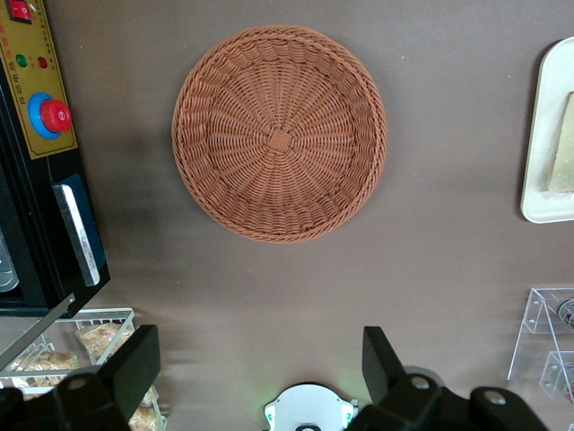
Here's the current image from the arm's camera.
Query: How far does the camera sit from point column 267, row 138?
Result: Roughly 50.6 cm.
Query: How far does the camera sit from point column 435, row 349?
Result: Roughly 67.2 cm.
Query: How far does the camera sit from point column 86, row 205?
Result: Roughly 52.0 cm.
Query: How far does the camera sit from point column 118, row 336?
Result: Roughly 59.7 cm.
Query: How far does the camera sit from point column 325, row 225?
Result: Roughly 51.5 cm.
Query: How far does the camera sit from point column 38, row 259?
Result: Roughly 44.9 cm.
